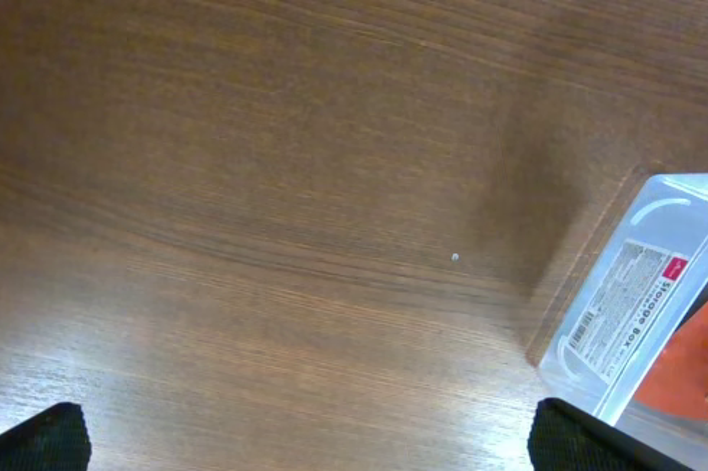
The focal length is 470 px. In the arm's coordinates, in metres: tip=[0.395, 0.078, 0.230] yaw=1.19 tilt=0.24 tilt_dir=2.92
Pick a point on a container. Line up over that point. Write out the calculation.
Container: at (688, 247)
Going straight down, the gripper lands at: (325, 235)
Gap right in the picture ≈ 0.193 m
Gap up in the picture ≈ 0.010 m, ignoring height (the point only appears below the landing spot because of the viewpoint)
Picture right, in the arm's axes = (cos(yaw), sin(yaw)) = (cos(1.19), sin(1.19)) = (0.372, 0.928)
Picture up, in the arm's axes = (-sin(yaw), cos(yaw)) = (-0.928, 0.372)
Move = gap right × picture right + gap up × picture up = 0.193 × (0.372, 0.928) + 0.010 × (-0.928, 0.372) = (0.063, 0.183) m
New position = tip + move = (0.395, 0.078) + (0.063, 0.183) = (0.458, 0.261) m
Distance to move = √(0.063² + 0.183²) = 0.194 m
Lined up to begin with (within 0.02 m)? 0.194 ≥ 0.02, so no
